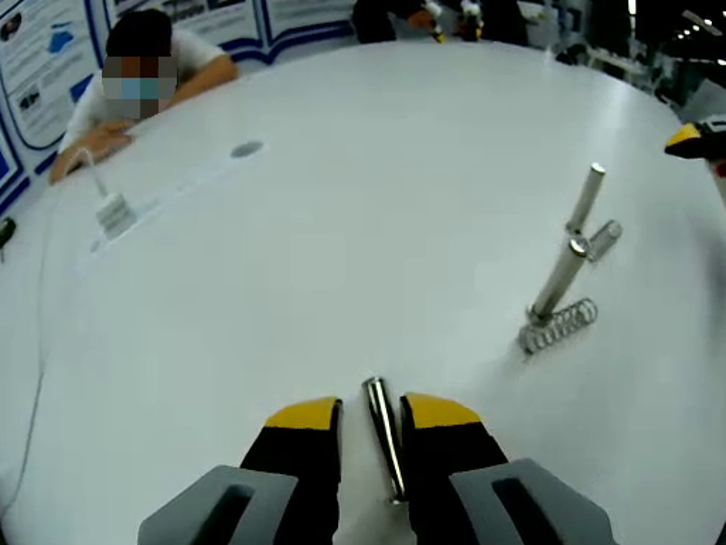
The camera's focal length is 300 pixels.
Between the surface at x=494, y=51 and the surface at x=558, y=239, which is nearer the lens?
=> the surface at x=558, y=239
Tell me which of the surface at x=436, y=312 and the metal pin seen at x=385, y=440 sits nearer to the lens.
=> the metal pin seen at x=385, y=440
How far into the scene is the surface at x=137, y=285, counting from the camera?
=> 19.1 centimetres
am i right that the surface at x=609, y=138 is further from camera than the surface at x=208, y=297
Answer yes or no.
=> yes
Range to the surface at x=620, y=293?
=> 15.1 centimetres
What's the distance between the surface at x=208, y=297 and the surface at x=137, y=285?
=> 7.9 centimetres
